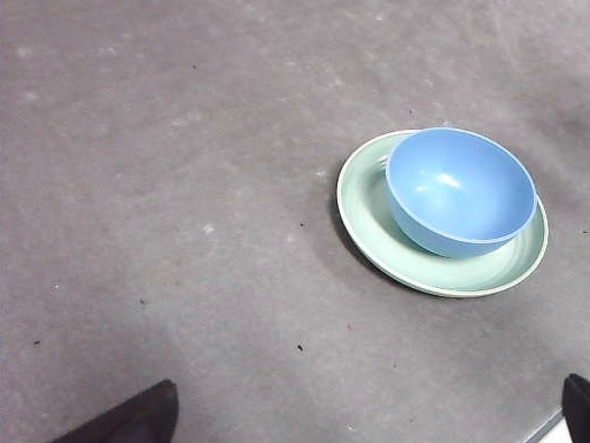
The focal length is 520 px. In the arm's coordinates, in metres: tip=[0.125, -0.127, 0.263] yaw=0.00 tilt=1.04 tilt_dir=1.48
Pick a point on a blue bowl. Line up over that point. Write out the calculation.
Blue bowl: at (462, 194)
Going straight down, the gripper lands: below the picture
Error right in the picture ≈ 0.122 m
Error up in the picture ≈ 0.317 m
Picture right, in the arm's axes = (cos(yaw), sin(yaw)) = (cos(0.00), sin(0.00)) = (1.000, 0.000)
Picture up, in the arm's axes = (-sin(yaw), cos(yaw)) = (0.000, 1.000)
Move = error right × picture right + error up × picture up = 0.122 × (1.000, 0.000) + 0.317 × (0.000, 1.000) = (0.122, 0.317) m
New position = tip + move = (0.125, -0.127) + (0.122, 0.317) = (0.247, 0.190) m
Length of the move = √(0.122² + 0.317²) = 0.340 m
Lined up before moving (within 0.02 m)? 0.340 ≥ 0.02, so no
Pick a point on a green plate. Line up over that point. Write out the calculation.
Green plate: at (493, 272)
Going straight down, the gripper lands: below the picture
Error right in the picture ≈ 0.147 m
Error up in the picture ≈ 0.237 m
Picture right, in the arm's axes = (cos(yaw), sin(yaw)) = (cos(0.00), sin(0.00)) = (1.000, 0.000)
Picture up, in the arm's axes = (-sin(yaw), cos(yaw)) = (0.000, 1.000)
Move = error right × picture right + error up × picture up = 0.147 × (1.000, 0.000) + 0.237 × (0.000, 1.000) = (0.147, 0.237) m
New position = tip + move = (0.125, -0.127) + (0.147, 0.237) = (0.272, 0.110) m
Length of the move = √(0.147² + 0.237²) = 0.279 m
Lined up before moving (within 0.02 m)? 0.279 ≥ 0.02, so no
